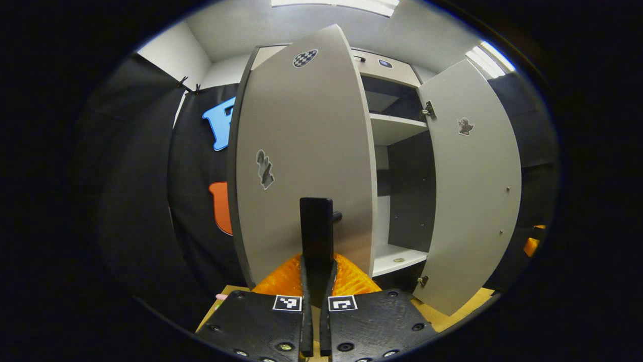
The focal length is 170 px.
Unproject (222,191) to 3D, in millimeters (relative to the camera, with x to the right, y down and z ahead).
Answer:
(-499, 57, 709)

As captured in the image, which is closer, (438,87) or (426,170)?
(438,87)

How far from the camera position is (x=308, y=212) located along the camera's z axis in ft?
0.39

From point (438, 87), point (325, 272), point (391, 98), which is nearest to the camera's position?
point (325, 272)

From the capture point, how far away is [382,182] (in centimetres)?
57.5

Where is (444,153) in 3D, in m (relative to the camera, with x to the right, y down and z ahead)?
(0.307, -0.080, 0.314)

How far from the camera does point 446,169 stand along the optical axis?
0.31m

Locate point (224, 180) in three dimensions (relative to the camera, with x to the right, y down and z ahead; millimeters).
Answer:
(-486, -4, 713)

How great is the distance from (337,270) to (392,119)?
34.6 cm

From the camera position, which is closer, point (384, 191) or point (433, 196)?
point (433, 196)

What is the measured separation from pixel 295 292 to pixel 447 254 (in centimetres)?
42.3

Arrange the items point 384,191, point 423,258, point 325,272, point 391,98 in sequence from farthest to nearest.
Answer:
point 384,191 > point 391,98 > point 423,258 > point 325,272

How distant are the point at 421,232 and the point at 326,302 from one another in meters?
0.49

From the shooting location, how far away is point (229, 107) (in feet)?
2.27

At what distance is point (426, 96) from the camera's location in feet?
1.02

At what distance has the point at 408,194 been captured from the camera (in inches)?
19.50

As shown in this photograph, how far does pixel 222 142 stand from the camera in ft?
2.29

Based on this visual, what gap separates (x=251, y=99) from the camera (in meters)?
0.25

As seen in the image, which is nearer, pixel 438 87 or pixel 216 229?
pixel 438 87

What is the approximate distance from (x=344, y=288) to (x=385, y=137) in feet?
1.58

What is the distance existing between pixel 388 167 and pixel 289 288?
1.915 feet

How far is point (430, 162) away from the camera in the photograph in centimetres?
37.9

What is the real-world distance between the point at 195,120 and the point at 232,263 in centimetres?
93.6
